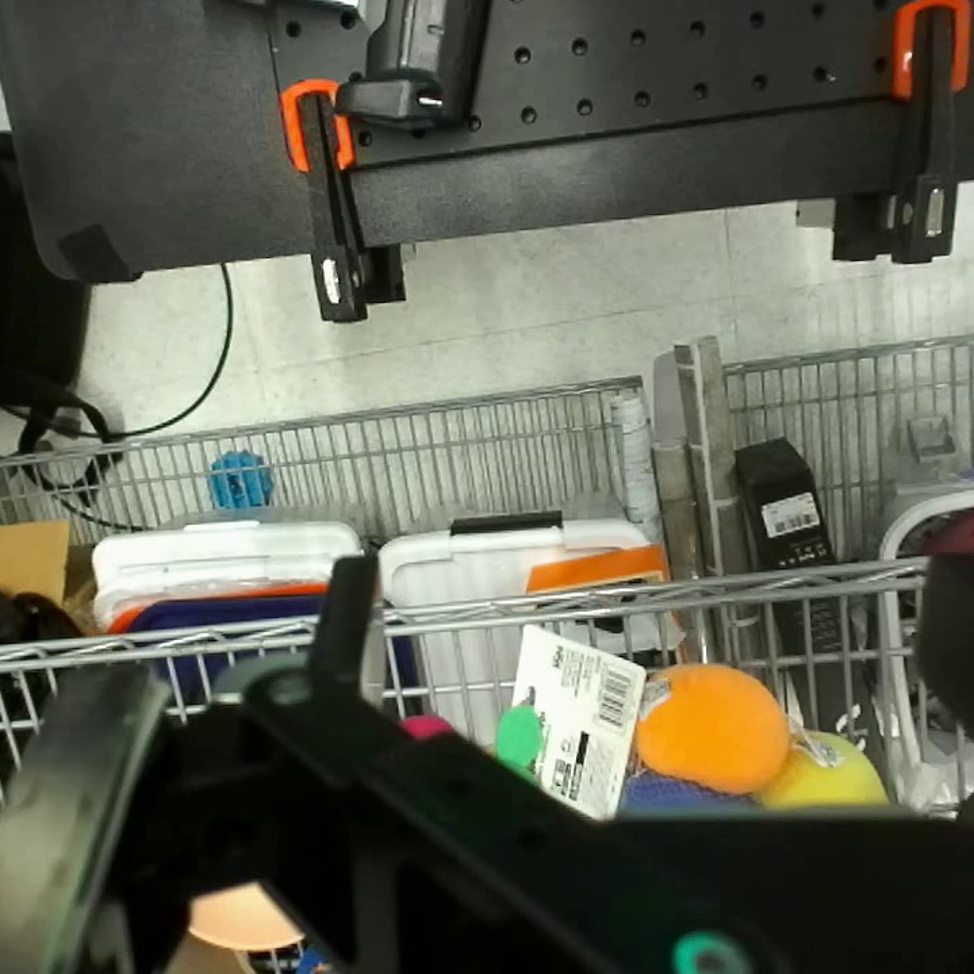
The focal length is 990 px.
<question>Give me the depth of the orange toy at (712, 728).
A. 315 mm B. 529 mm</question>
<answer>B</answer>
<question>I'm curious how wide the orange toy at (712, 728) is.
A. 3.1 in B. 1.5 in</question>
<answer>A</answer>
